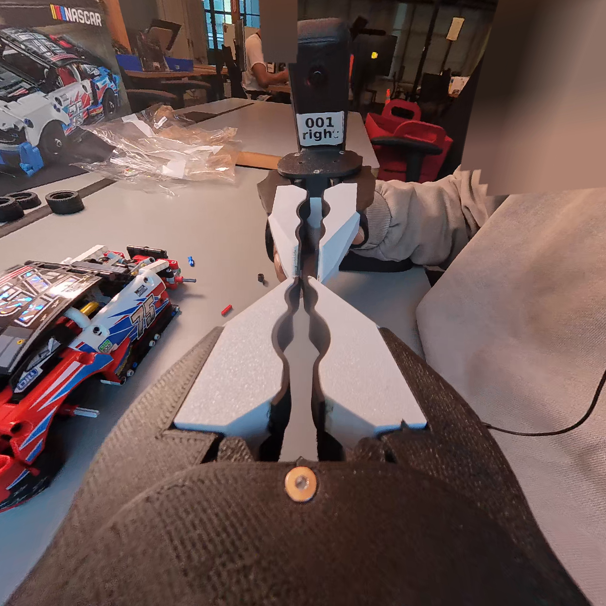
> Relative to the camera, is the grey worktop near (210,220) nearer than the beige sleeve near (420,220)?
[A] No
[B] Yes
[A] No
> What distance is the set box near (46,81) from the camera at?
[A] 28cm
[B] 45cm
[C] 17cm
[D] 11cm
[B] 45cm
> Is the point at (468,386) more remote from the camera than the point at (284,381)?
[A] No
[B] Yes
[B] Yes
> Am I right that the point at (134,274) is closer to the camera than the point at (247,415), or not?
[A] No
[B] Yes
[A] No
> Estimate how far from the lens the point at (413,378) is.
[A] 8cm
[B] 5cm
[A] 8cm
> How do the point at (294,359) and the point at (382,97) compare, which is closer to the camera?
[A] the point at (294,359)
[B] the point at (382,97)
[A] the point at (294,359)
